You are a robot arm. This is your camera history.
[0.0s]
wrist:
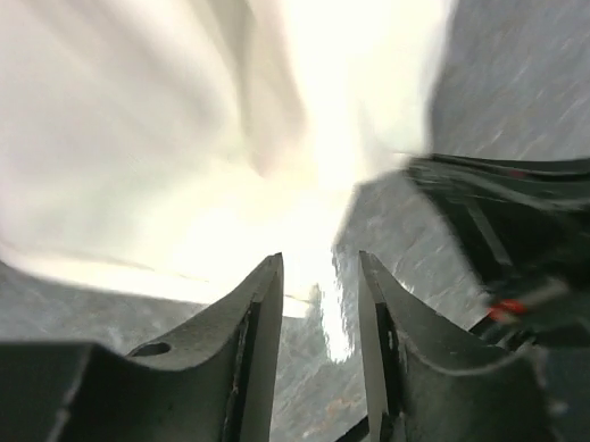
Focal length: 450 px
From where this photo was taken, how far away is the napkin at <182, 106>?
17.2 centimeters from the camera.
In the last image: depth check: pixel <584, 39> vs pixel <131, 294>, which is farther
Looks like pixel <584, 39>.
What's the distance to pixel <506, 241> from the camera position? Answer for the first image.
I'd estimate 21.6 centimeters.
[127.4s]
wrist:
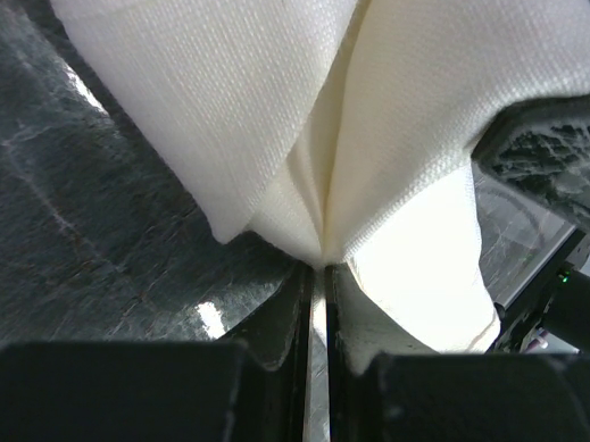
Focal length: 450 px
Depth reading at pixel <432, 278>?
Pixel <432, 278> sits about 19.3 centimeters away.
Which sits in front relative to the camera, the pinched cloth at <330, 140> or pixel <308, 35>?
Pixel <308, 35>, I think.
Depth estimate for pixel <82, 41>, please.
Approximately 8.0 centimeters.
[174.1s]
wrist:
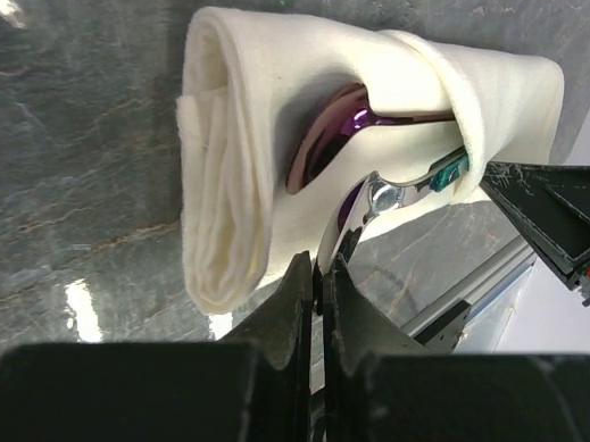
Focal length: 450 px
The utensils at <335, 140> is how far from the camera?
Roughly 15.6 centimeters from the viewpoint.
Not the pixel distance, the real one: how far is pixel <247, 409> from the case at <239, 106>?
My estimate is 9.4 centimeters.
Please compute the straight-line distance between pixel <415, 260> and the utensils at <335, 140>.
~16.7 centimeters
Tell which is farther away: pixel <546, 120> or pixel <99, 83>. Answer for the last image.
The more distant is pixel <546, 120>.
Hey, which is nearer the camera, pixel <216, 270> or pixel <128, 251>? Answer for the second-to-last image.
Pixel <128, 251> is nearer the lens.
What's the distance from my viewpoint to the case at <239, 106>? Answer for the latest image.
11.8 centimeters from the camera.
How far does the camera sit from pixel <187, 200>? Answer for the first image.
Depth: 18.8 centimeters.
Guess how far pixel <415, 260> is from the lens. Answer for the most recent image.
Maybe 29.8 centimeters.
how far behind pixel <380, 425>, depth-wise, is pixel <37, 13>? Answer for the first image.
by 4.3 centimeters
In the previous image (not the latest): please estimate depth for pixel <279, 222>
That's 11.5 centimeters.
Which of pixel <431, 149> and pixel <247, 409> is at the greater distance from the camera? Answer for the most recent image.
Probably pixel <431, 149>.
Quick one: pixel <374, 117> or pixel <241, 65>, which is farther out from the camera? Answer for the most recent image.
It would be pixel <374, 117>.
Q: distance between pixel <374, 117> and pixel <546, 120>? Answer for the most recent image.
My estimate is 16.5 centimeters.
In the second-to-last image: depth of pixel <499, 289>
Depth: 32.2 centimeters.
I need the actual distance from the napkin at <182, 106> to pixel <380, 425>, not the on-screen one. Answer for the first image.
It's about 13.2 centimeters.
